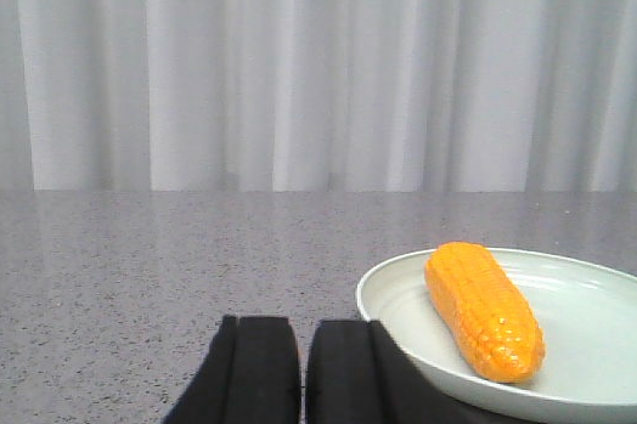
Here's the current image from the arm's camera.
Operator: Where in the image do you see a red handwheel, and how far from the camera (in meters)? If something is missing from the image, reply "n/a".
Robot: n/a
